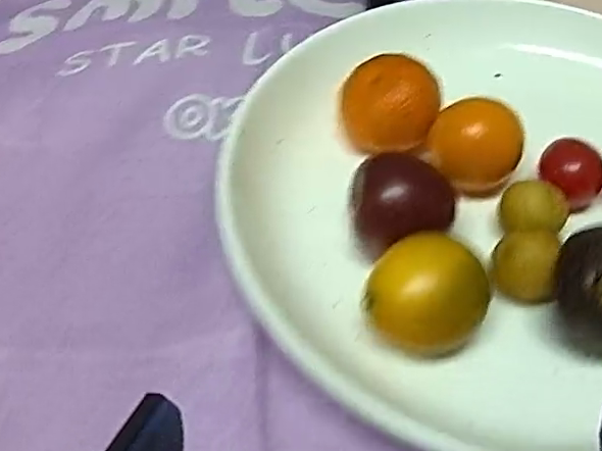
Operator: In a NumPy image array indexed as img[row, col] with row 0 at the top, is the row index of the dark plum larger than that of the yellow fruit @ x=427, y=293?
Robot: no
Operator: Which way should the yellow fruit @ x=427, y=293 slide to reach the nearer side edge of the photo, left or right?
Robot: right
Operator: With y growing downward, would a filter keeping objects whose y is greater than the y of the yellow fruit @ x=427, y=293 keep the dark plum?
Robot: no
